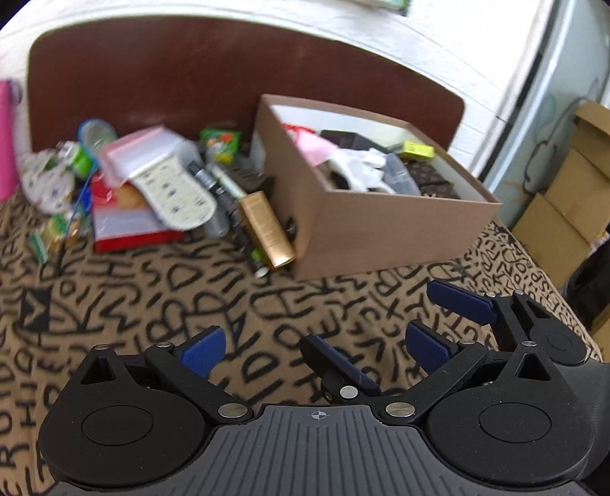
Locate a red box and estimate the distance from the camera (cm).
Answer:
(126, 233), 23.9 cm

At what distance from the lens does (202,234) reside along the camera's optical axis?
31.1cm

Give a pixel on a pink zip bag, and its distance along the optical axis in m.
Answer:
[141, 153], 0.296 m

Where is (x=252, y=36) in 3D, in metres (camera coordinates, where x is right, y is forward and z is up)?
(-0.093, 0.316, 0.326)

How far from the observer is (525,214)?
3.348 feet

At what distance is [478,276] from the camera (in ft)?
1.36

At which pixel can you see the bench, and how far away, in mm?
(153, 290), 237 mm

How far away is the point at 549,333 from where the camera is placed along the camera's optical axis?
0.12 metres

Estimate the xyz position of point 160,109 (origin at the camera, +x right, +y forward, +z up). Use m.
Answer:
(-0.236, 0.341, 0.227)

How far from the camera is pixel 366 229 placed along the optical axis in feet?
0.91

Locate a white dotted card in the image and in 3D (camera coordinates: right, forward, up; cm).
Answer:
(172, 195), at (-15.9, 28.1, 7.1)

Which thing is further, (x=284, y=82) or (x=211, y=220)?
(x=284, y=82)

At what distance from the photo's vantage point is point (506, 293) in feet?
1.34

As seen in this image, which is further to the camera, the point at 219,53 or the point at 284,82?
the point at 284,82

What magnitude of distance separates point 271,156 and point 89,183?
251mm

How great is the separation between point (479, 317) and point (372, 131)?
0.43 metres

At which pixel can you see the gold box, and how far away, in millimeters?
(267, 229), 287 millimeters

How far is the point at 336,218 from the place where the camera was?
251 millimetres

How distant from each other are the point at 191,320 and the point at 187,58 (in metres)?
0.36

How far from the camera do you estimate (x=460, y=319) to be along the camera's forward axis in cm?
32.8

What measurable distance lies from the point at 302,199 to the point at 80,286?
240 mm

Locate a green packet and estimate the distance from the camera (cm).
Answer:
(221, 145), 39.4 cm

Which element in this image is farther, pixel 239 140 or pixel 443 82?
pixel 443 82
